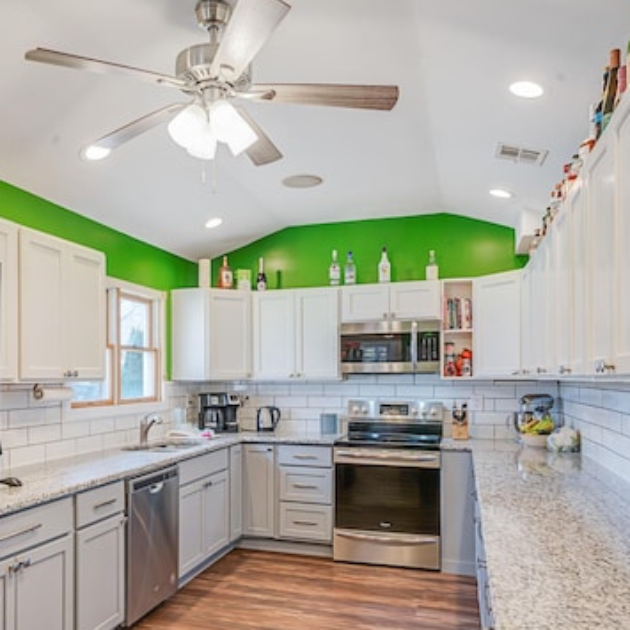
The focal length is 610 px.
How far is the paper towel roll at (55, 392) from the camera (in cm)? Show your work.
Edges: (31, 391), (73, 393)
Actual size ≈ 22.8 cm
Size in the image = √((73 − 31)² + (393 − 391)²) = 42 px
Distance = focal length × actual size ÷ size in the image = 610 × 22.8 ÷ 42 = 331.1 cm
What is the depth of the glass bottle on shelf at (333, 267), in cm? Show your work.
Edges: (334, 249), (334, 286)
Actual size ≈ 30.9 cm
Size in the image = 286 − 249 = 37 px
Distance = focal length × actual size ÷ size in the image = 610 × 30.9 ÷ 37 = 509.4 cm
